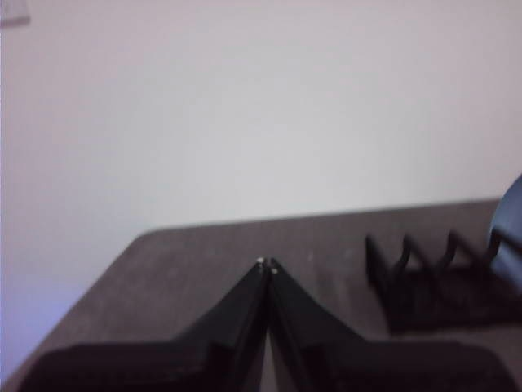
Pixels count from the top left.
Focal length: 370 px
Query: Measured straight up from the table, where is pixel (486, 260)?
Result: 0.029 meters
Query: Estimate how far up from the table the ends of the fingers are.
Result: 0.238 meters
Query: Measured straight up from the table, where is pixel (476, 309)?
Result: 0.018 meters
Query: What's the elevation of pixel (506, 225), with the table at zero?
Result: 0.070 meters
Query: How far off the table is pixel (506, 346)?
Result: 0.000 meters
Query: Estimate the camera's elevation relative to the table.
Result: 0.306 meters
